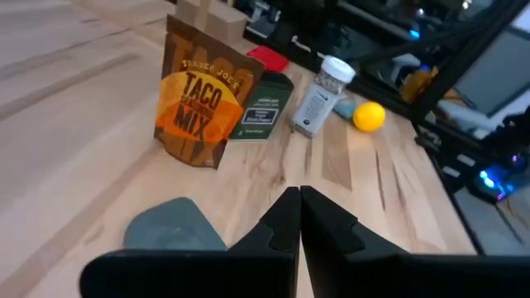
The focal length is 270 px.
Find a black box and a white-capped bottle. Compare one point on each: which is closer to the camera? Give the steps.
Black box: at (261, 108), depth ≈ 31.0 cm
White-capped bottle: at (323, 95), depth ≈ 36.1 cm
Comparison: 31.0 < 36.1
Closer: black box
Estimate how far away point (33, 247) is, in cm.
17.8
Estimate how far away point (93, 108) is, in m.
0.283
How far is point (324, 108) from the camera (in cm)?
36.9
